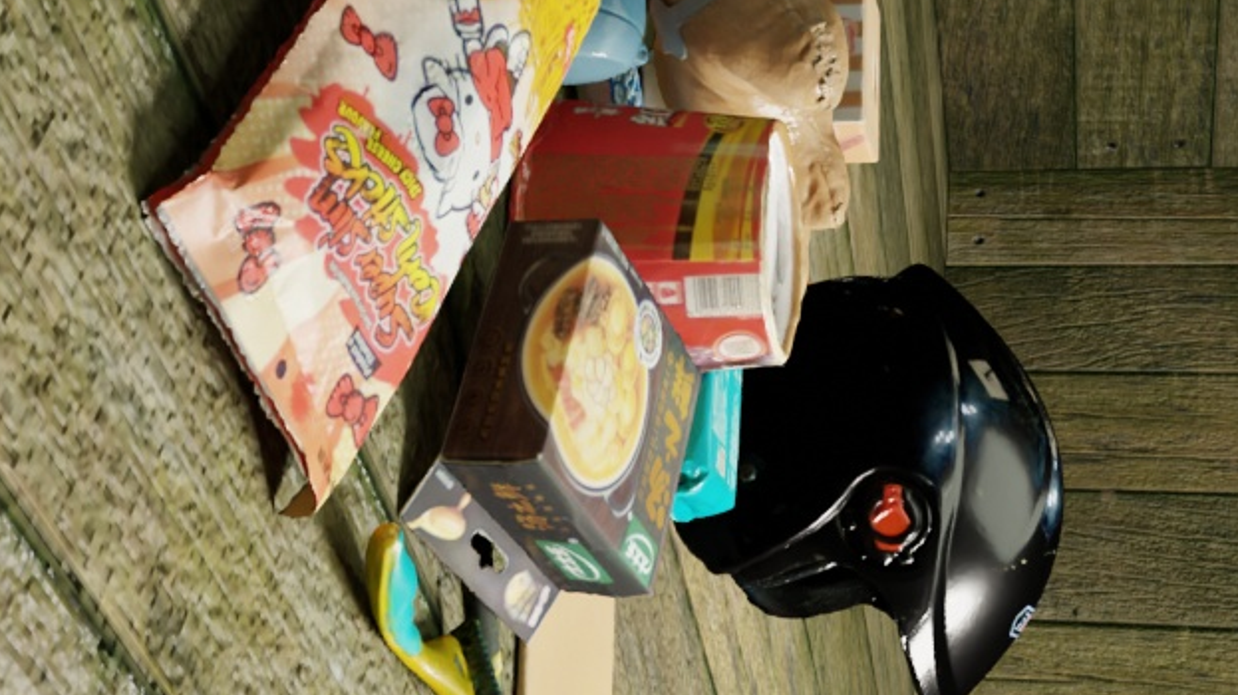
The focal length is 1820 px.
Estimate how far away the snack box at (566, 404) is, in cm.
69.4
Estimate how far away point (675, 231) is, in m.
0.76
